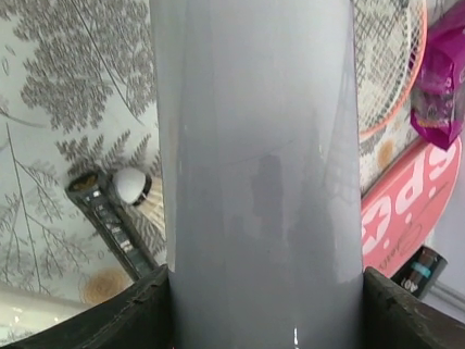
From where this photo was taken, how far away is the shuttlecock @ (137, 189)? Measure in m. Answer in JSON. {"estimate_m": 0.317}
How far must you still advance to be level with the white tube @ (253, 32)? Measure in m. Answer in JSON. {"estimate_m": 0.020}
Am I to the right of the shuttlecock @ (137, 189), meaning I should slide left? Answer in JSON. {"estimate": true}
aim check on the white tube @ (253, 32), tolerance 0.04 m
Answer in JSON. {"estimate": false}
